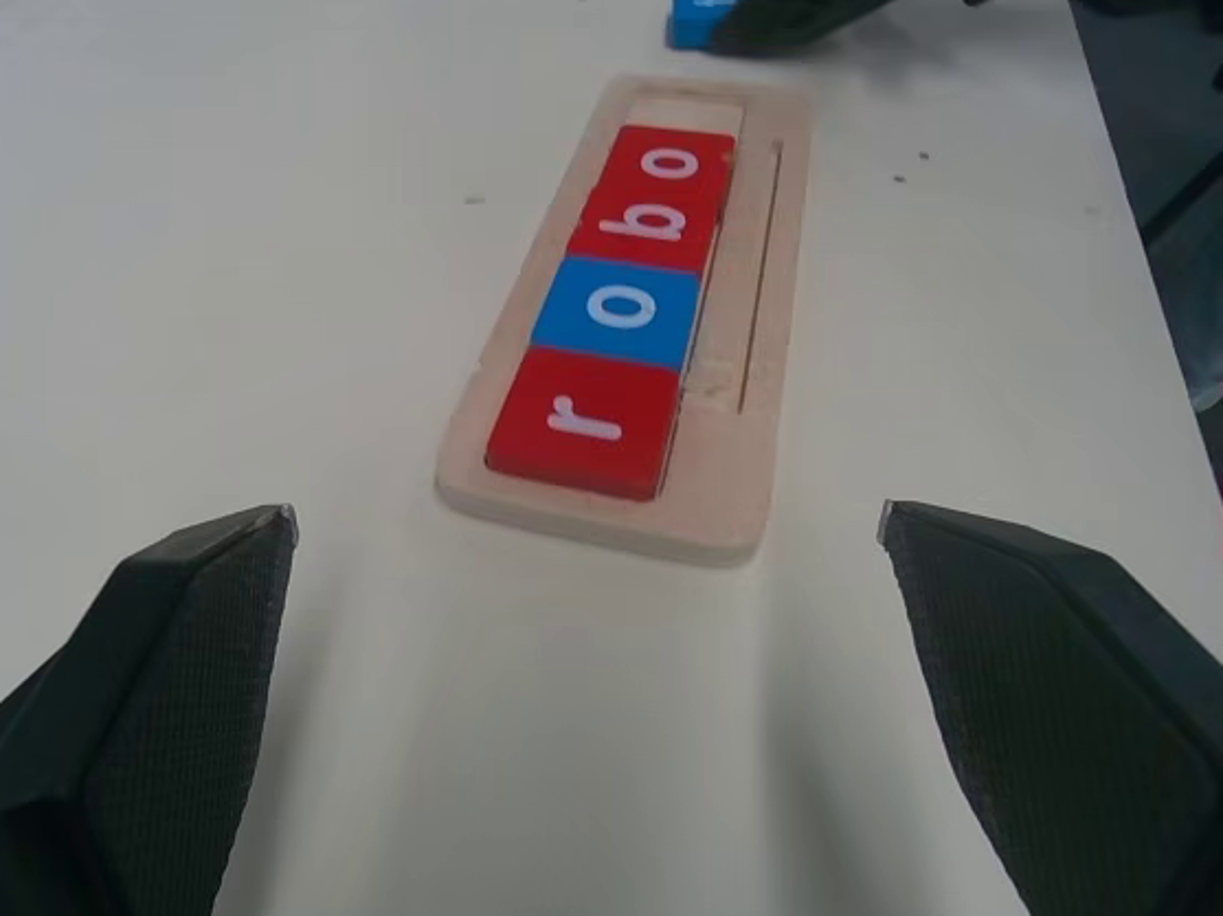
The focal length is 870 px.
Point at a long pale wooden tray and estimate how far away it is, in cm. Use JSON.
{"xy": [708, 510], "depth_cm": 15.3}
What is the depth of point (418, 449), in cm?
17.2
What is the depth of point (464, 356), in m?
0.191
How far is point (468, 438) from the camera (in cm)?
16.7
